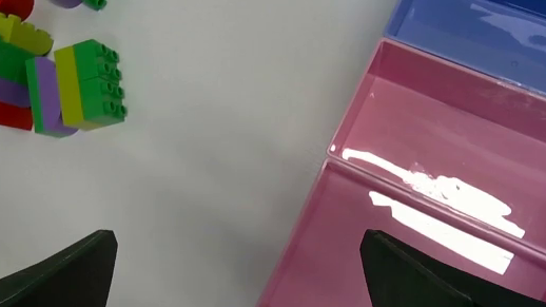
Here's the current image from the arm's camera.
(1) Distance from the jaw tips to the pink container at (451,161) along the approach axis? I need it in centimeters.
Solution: 11.4 centimeters
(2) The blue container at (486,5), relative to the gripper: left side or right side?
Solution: right
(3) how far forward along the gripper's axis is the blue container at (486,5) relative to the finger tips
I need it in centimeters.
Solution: 19.3 centimeters
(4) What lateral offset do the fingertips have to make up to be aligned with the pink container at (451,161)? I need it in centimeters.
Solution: 14.7 centimeters to the right
